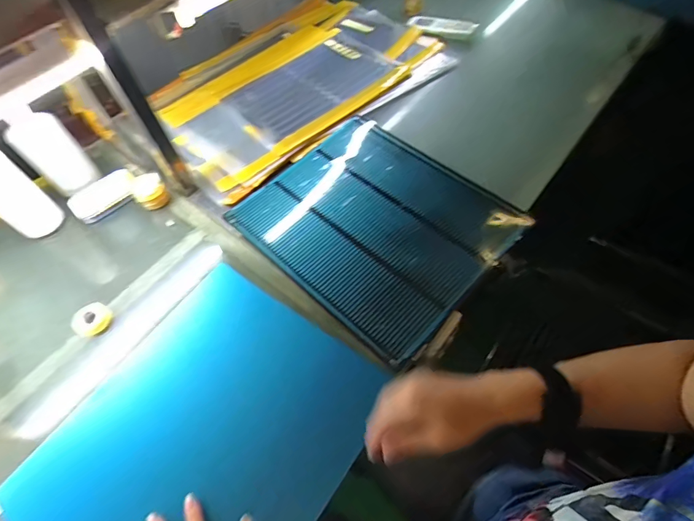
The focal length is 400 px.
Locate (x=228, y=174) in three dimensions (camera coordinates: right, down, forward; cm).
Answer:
(-21.9, -16.0, 73.4)

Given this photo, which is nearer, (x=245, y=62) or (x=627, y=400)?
(x=627, y=400)

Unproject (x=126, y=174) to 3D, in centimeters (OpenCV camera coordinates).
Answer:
(-39.3, -15.3, 70.7)

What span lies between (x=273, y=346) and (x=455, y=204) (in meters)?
0.386

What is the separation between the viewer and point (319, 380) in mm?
540

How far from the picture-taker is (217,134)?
2.593ft

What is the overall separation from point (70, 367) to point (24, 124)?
0.383 metres

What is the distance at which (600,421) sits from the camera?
1.338 feet

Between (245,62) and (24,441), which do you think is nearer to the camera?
(24,441)

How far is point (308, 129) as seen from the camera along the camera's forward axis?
765mm

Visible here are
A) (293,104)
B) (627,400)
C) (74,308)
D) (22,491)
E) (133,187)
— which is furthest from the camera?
(293,104)

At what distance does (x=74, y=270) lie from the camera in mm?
756

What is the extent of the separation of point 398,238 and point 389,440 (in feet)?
1.085

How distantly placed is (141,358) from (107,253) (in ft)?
1.046

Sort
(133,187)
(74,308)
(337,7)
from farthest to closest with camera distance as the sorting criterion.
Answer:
(337,7) > (133,187) > (74,308)

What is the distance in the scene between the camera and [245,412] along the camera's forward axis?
535 mm

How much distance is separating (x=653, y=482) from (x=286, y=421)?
0.396 m

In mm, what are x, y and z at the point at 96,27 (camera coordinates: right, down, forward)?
(-303, -282, 481)

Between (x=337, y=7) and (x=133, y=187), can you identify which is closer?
(x=133, y=187)

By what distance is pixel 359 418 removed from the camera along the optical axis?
1.698 feet

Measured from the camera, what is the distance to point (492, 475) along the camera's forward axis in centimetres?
51.7

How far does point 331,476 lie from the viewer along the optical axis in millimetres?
499

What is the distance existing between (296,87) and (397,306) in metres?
0.541
